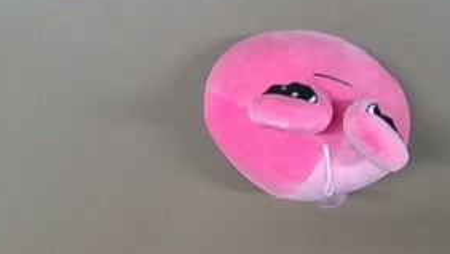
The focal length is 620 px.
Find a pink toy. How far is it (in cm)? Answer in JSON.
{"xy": [305, 114], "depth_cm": 44.8}
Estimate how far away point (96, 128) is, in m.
0.649
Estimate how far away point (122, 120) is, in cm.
64.5
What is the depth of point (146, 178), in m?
0.660
